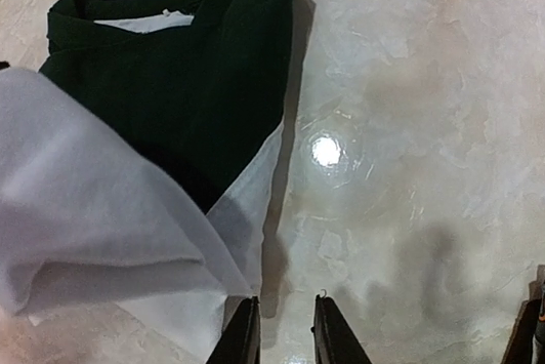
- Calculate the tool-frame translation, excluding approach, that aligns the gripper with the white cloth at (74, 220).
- left 2 in, up 1 in
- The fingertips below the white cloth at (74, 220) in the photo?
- yes
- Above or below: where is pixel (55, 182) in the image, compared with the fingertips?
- above
